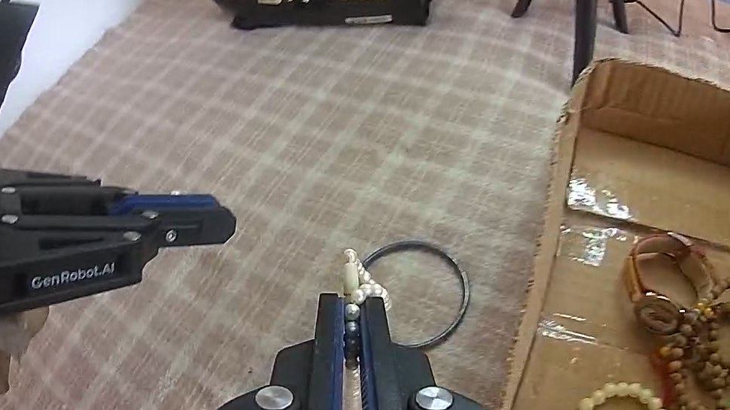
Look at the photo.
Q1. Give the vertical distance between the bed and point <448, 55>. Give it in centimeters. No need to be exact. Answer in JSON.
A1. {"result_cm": 0}

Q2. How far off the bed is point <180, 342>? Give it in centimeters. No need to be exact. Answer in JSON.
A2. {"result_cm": 0}

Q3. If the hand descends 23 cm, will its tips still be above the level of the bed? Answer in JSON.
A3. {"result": false}

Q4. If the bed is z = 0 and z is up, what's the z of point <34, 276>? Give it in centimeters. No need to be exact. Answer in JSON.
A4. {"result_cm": 16}

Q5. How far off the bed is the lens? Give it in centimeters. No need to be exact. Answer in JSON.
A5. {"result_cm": 25}

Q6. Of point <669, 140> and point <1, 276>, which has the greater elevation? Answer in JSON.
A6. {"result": "point <1, 276>"}

